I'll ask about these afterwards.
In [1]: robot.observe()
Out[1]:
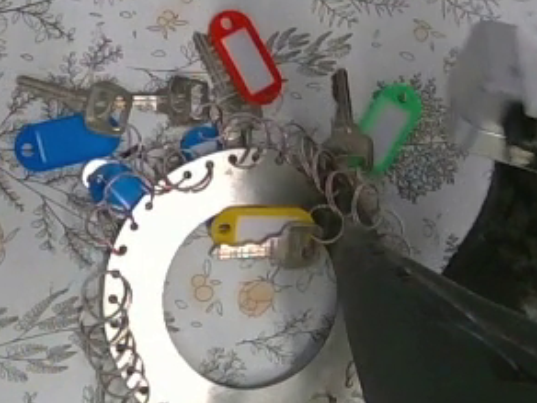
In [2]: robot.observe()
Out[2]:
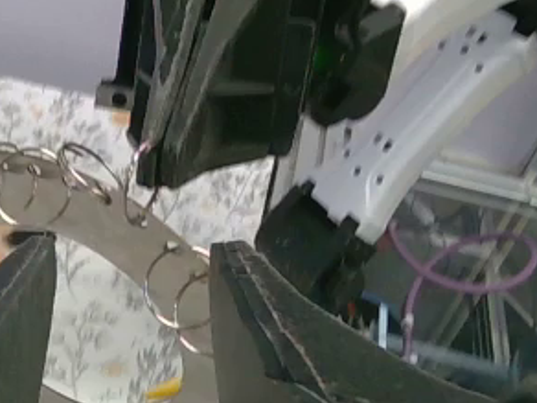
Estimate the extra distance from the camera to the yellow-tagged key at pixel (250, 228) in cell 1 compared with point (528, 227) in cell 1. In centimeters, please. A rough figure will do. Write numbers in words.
six centimetres
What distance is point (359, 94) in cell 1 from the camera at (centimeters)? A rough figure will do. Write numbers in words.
thirty-six centimetres
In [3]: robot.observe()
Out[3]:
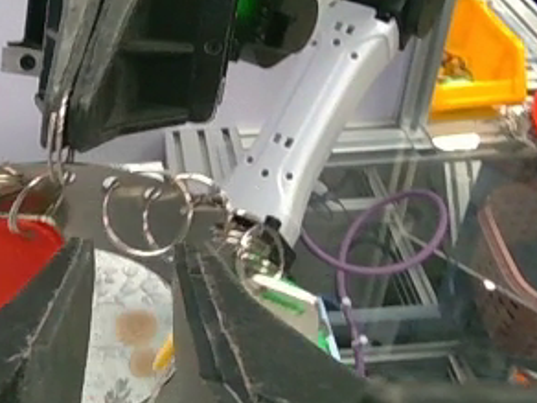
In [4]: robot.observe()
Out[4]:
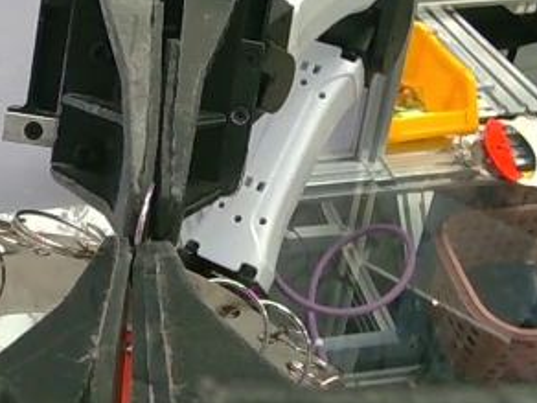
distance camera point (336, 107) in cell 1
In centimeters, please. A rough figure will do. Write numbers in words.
thirty-six centimetres
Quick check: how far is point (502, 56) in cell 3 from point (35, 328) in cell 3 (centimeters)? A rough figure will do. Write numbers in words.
ninety-three centimetres
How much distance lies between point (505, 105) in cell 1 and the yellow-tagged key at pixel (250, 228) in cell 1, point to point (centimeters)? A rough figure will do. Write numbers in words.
sixteen centimetres
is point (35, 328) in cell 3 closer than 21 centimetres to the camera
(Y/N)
Y
